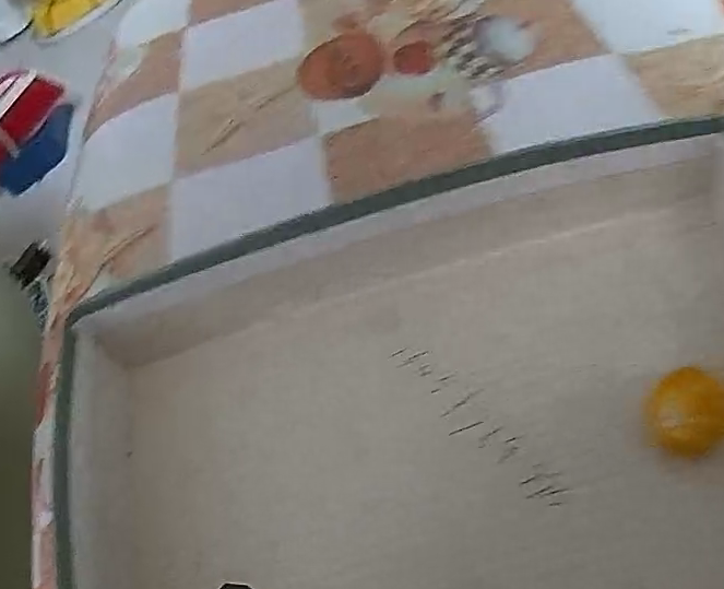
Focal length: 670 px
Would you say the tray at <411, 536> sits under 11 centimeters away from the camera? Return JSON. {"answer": false}
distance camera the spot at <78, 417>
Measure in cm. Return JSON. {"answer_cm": 18.2}
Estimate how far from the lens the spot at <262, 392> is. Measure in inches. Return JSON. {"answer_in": 7.8}
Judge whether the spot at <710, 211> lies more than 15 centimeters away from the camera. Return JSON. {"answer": true}
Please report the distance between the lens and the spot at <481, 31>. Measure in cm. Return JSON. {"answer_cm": 28.8}
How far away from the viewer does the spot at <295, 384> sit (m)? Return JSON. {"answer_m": 0.197}
